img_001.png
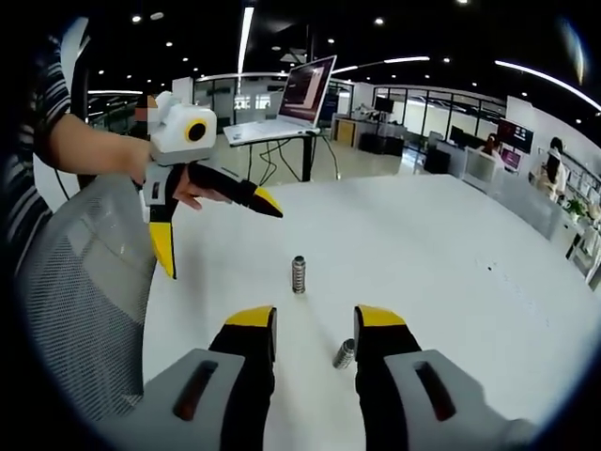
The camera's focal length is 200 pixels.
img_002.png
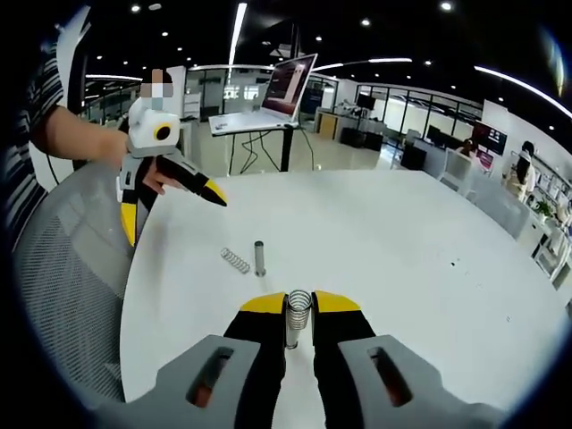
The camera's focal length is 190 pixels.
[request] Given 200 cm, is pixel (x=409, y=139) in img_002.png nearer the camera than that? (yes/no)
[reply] No.
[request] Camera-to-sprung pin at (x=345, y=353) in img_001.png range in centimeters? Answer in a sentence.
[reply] It's about 14.3 cm away.
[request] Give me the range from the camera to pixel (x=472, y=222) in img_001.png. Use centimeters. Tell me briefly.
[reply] Estimated at 43.7 cm.
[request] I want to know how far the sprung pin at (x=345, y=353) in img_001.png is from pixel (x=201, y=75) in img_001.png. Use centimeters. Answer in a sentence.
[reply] I get 630.2 cm.
